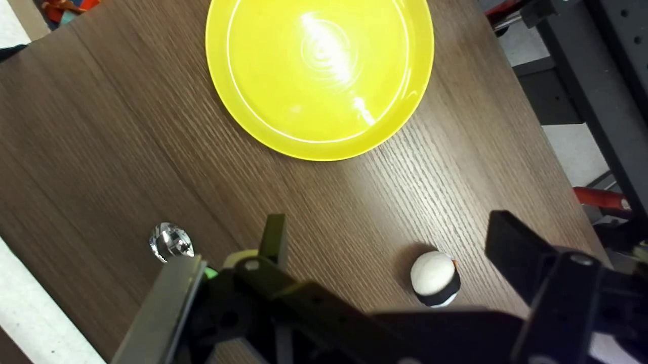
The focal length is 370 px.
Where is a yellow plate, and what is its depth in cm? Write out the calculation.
Pixel: (320, 62)
Edge pixels: (212, 80), (428, 80)
Size in the image = 428 - 212 = 216 px
True size ≈ 18.1 cm
Distance from the camera = focal length * true size / size in the image = 370 * 18.1 / 216 = 31.0 cm
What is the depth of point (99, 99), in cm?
30.3
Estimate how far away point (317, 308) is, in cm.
8.8
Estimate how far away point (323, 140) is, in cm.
33.0
